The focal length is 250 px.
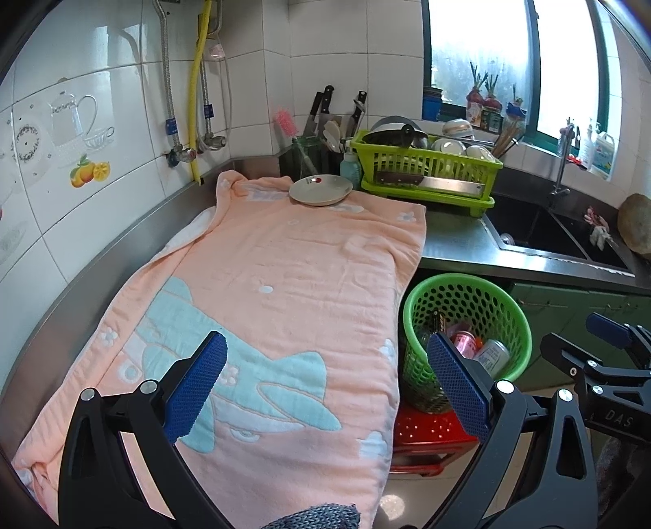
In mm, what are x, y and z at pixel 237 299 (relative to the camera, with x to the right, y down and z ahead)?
(-154, 62, 405)

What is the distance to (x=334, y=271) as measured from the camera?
45.6cm

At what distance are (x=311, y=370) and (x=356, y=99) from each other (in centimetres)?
86.2

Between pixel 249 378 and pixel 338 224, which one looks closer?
pixel 249 378

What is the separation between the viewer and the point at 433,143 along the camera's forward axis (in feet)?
2.164

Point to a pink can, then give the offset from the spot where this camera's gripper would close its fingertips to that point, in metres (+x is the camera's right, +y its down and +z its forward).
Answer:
[466,344], offset (0.254, 0.114, 0.262)

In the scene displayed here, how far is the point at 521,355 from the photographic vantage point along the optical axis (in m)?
0.329

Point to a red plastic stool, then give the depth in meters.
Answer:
(423,431), 0.449 meters

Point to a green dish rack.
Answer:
(427, 171)

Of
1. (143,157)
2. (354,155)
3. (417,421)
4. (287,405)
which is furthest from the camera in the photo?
(354,155)

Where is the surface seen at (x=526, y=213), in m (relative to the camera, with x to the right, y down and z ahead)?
(0.834, -0.209, 0.790)

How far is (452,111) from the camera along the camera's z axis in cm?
75.2

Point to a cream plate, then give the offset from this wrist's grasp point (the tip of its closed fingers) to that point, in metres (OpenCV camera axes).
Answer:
(320, 189), offset (-0.019, -0.253, 0.596)

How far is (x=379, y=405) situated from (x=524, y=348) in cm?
30.5

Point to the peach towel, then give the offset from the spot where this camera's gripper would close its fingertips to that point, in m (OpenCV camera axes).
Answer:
[285, 285], offset (-0.073, 0.004, 0.300)

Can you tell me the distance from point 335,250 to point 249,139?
50.2cm

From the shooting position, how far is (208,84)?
0.534 meters

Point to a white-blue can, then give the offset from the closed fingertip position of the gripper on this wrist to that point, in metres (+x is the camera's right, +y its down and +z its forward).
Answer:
[492, 358], offset (0.305, 0.142, 0.235)

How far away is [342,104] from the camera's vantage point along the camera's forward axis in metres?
0.782

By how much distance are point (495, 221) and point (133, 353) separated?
120.3 cm

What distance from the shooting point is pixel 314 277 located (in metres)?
0.445

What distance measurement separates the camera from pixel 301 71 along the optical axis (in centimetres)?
72.1

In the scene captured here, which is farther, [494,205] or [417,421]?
[494,205]
